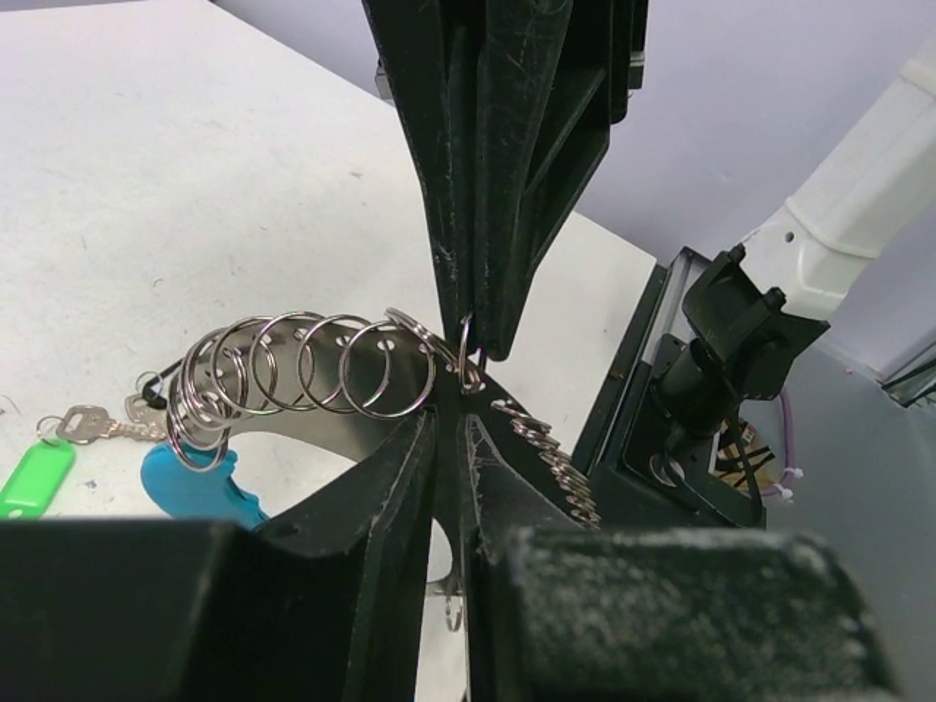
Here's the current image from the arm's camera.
To crop this photo so the coil @ (534, 430) is cut out but the green tag @ (31, 489) stays in, which side should be trimmed: left or right?
Right.
With focus locked on the green tag @ (31, 489), does the coil @ (534, 430) sit in front of the focus or behind the focus?
In front of the focus.
If the green tag @ (31, 489) should be pushed toward the coil @ (534, 430), do the fingers go on its right or left side in the camera image?
Left.
Suppose a robot drags the silver key @ (85, 423) a little to the right. Relative to the image, is that away from the centre or toward the centre?
Toward the centre.
Should someone who says the silver key @ (85, 423) appears right of the gripper in the wrist camera view be corrected?
Yes.
